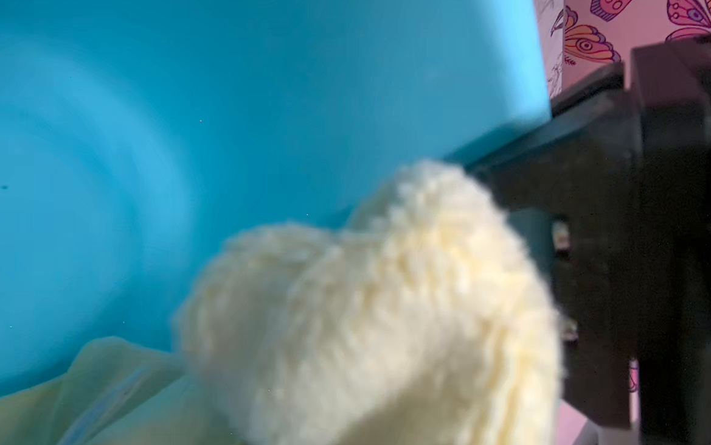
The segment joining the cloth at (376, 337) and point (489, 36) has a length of 0.050 meters.
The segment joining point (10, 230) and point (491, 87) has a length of 0.153 meters.
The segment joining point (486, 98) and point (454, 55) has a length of 0.009 meters.
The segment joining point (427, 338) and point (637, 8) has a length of 0.741 meters.
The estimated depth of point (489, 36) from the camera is 0.067 meters.
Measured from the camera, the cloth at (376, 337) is 0.050 meters away.
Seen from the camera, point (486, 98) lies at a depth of 0.073 meters.
